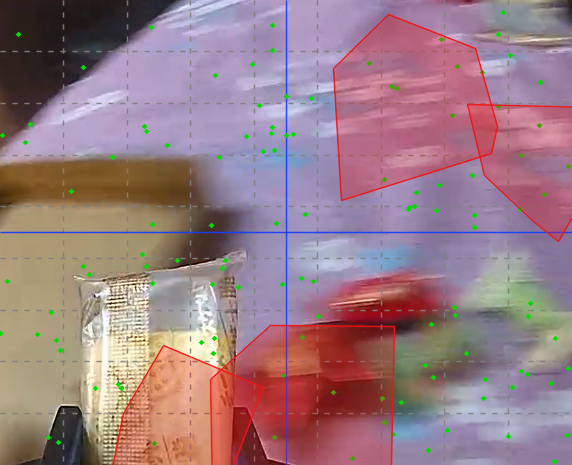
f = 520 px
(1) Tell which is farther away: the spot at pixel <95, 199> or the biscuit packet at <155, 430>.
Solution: spot at pixel <95, 199>
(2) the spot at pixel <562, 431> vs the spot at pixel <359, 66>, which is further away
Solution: spot at pixel <359, 66>
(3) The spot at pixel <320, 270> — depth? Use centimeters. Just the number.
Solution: 27.7
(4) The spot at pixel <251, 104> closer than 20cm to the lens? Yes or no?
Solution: No
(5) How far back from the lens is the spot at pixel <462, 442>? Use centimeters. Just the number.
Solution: 20.1
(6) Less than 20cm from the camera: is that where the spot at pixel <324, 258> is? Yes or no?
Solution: No
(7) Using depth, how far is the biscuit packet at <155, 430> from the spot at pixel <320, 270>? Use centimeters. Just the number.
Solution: 18.1
